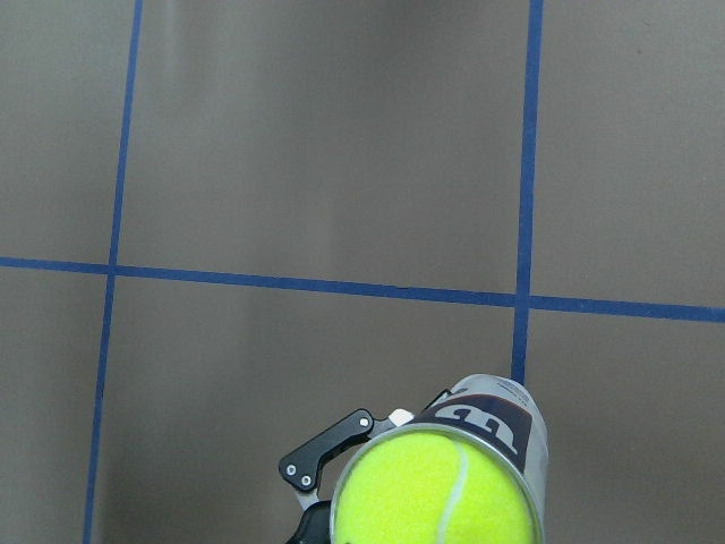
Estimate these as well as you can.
camera depth of the surface at <205, 197> = 19.5 inches.
the surface at <219, 286> distance from viewpoint = 19.1 inches.
farther item, the surface at <522, 322> vs the surface at <169, 45> = The surface at <169, 45>.
nearer item, the surface at <114, 402> vs the surface at <515, 116> = The surface at <515, 116>.
